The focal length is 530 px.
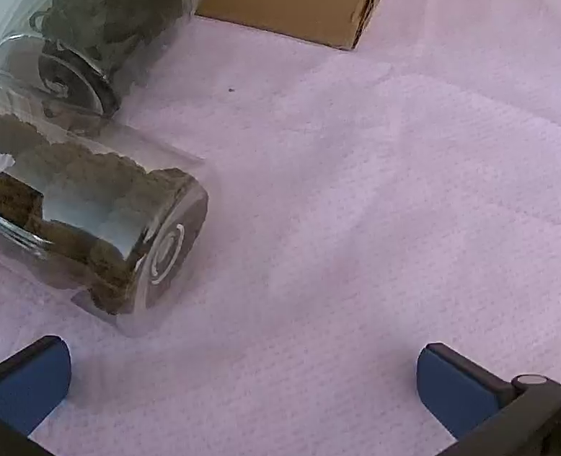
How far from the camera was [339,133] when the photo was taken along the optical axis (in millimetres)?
195

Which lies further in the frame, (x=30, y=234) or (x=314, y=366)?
(x=314, y=366)

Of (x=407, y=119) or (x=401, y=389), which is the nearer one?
(x=401, y=389)

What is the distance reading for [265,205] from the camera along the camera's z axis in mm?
178

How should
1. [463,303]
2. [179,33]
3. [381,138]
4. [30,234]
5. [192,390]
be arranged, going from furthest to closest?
[179,33] → [381,138] → [463,303] → [192,390] → [30,234]

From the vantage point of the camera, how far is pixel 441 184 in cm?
18.8

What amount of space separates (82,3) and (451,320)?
165mm

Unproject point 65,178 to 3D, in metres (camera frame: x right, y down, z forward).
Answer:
(-0.053, -0.012, 0.124)

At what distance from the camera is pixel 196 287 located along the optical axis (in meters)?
0.16

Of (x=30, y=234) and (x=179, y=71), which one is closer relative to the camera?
(x=30, y=234)

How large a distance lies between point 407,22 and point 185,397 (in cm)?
18.9

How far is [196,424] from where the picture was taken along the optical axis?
0.14m

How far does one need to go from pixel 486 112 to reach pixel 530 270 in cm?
7.1

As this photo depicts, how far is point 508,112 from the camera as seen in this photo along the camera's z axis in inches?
8.23

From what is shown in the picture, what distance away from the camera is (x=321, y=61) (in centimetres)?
21.3

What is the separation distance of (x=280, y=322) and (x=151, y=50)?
10.5 centimetres

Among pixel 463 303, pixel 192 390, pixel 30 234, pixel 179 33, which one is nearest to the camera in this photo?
pixel 30 234

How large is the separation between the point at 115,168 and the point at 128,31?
6.8 centimetres

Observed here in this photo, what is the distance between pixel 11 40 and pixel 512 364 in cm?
19.8

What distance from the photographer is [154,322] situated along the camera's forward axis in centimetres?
15.5

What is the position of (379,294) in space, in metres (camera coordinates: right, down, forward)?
(0.031, 0.021, 0.165)

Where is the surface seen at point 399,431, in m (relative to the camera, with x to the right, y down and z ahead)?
(0.035, 0.058, 0.144)

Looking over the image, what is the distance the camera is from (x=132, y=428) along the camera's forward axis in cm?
13.9
